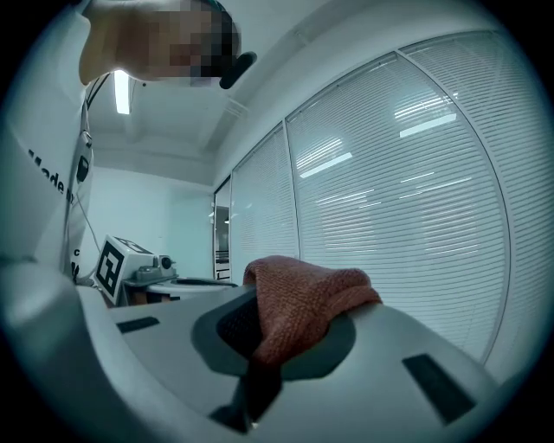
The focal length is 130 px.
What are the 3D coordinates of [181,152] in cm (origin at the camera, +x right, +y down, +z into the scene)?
(-185.8, -129.4, 204.0)

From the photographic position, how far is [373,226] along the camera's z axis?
0.508 m

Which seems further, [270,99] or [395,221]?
[270,99]

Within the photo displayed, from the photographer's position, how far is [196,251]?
1928 millimetres

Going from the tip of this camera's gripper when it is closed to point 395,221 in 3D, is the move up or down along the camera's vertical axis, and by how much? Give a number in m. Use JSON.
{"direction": "up", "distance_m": 0.046}

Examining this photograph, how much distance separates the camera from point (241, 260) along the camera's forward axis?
129.2 cm

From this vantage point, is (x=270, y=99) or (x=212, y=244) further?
(x=212, y=244)

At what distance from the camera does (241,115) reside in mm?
1694

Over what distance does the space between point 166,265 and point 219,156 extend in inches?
103.58

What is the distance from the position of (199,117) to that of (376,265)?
290.2 cm

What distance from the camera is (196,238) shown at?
197.2 cm

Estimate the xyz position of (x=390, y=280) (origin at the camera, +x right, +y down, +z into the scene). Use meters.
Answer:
(0.484, 0.262, 0.422)

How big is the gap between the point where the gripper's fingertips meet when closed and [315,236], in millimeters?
664

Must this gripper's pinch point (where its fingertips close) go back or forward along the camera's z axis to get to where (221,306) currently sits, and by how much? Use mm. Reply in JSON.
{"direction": "back", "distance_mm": 43}

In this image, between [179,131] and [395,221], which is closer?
[395,221]

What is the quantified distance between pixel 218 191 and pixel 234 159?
2.617ft

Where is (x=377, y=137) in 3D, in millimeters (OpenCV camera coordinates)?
(498, -407, 488)

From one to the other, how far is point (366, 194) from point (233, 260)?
4.650 ft

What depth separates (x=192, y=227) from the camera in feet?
6.441

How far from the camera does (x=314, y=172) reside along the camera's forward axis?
76.3 centimetres

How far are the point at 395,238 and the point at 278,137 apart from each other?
1134 mm

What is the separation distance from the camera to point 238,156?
5.129 ft

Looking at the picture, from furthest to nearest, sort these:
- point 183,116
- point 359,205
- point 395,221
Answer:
point 183,116 > point 359,205 > point 395,221

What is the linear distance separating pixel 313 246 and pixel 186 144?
117.57 inches

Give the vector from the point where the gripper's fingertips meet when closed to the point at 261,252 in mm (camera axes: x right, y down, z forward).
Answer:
(-121, 222, 961)

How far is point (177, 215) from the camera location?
184.3 cm

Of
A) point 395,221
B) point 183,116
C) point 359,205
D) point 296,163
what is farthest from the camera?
point 183,116
